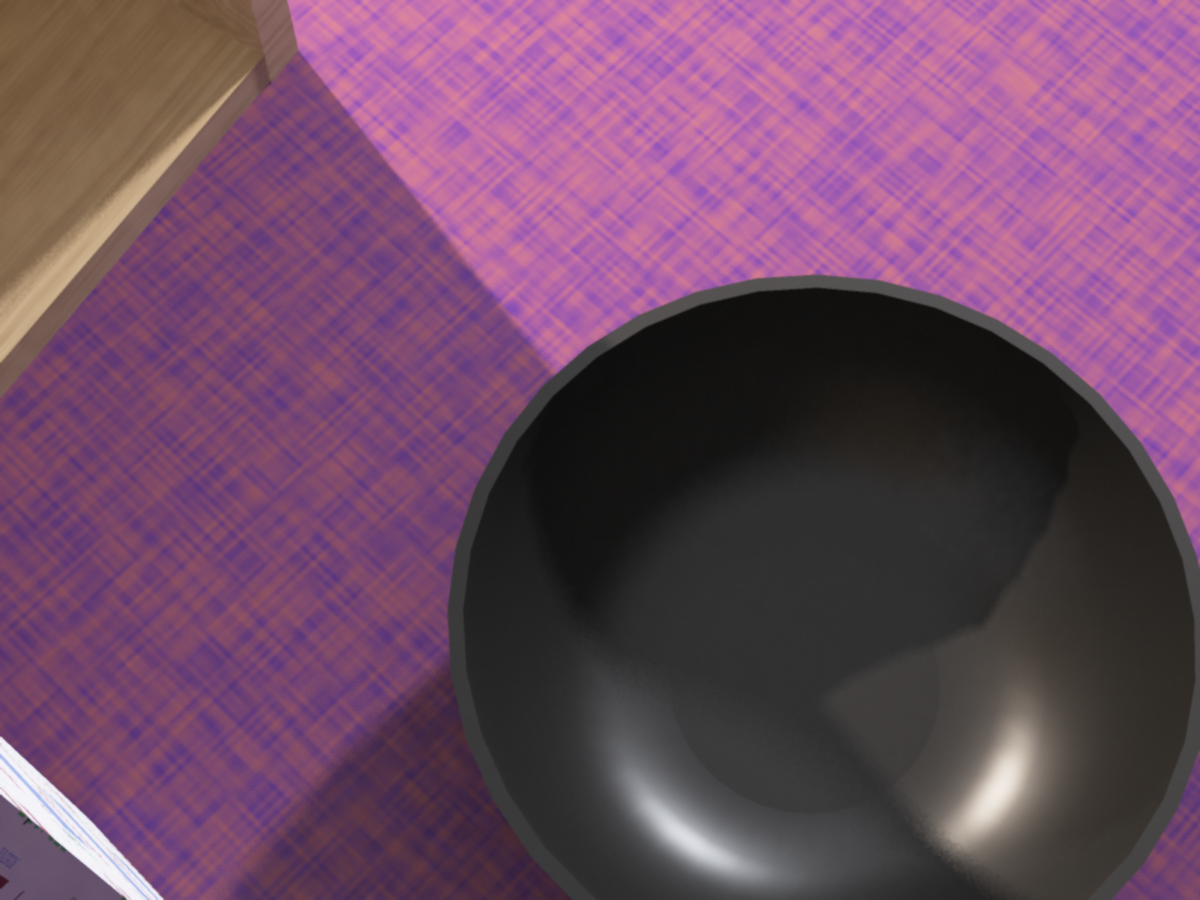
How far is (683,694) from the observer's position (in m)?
0.423

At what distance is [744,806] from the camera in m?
0.414

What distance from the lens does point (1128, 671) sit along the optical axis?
15.85 inches

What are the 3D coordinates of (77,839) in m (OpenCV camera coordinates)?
(-0.071, 0.053, 0.274)

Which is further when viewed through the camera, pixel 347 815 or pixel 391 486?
pixel 391 486

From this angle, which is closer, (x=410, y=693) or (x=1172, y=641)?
(x=1172, y=641)

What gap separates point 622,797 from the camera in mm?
409

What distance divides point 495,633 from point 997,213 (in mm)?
164

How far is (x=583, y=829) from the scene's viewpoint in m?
0.395

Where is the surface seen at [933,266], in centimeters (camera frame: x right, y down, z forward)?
(7.8, -4.3, 46.7)

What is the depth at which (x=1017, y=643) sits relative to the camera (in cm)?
42.3

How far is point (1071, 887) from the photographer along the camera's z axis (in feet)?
1.238

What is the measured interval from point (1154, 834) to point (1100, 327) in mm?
137

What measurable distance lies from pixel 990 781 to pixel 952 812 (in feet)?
0.033

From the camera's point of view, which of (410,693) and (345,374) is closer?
(410,693)

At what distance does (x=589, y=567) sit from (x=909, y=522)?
0.233 feet

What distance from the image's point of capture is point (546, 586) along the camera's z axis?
0.417 m

